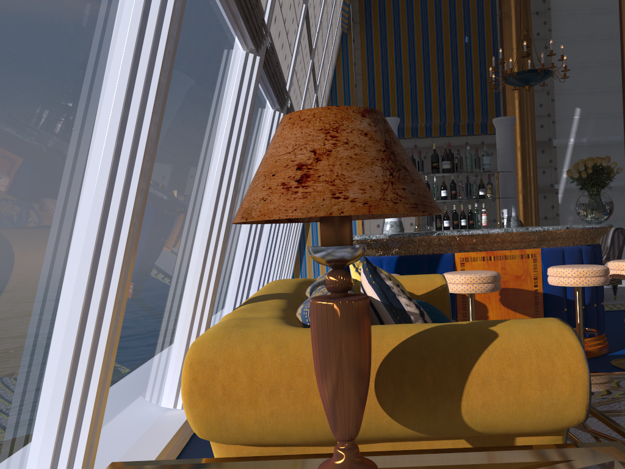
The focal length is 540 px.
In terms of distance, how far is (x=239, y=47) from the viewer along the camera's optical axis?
10.6 ft

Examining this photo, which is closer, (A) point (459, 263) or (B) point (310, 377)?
(B) point (310, 377)

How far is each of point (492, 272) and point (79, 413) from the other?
2.70 metres

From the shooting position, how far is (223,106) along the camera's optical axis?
8.59ft

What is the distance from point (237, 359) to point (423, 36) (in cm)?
1035

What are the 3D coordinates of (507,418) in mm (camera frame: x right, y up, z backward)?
(437, -425, -1289)

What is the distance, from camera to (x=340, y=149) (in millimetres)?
1004

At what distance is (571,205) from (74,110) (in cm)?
1672

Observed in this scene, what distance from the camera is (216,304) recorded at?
67.1 ft

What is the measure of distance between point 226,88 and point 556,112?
30.8ft

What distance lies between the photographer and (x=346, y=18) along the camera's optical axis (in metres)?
9.82

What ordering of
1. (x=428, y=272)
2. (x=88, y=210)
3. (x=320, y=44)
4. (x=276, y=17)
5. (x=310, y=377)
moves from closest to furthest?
1. (x=310, y=377)
2. (x=88, y=210)
3. (x=276, y=17)
4. (x=428, y=272)
5. (x=320, y=44)

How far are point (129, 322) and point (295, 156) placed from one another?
1990 cm

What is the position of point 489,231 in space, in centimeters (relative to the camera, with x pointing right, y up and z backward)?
(123, 7, -402)

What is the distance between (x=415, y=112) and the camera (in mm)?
10536

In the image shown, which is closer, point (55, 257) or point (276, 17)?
point (276, 17)

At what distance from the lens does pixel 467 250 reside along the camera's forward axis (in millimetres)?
4077

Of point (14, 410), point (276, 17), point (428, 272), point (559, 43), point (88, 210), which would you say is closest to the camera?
point (88, 210)

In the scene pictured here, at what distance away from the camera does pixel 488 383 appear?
4.18 ft

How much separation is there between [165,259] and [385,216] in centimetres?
1945

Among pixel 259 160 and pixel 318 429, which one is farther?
pixel 259 160

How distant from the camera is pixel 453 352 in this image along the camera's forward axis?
4.29 ft

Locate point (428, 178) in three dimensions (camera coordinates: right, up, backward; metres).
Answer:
(1.05, 0.62, -5.43)
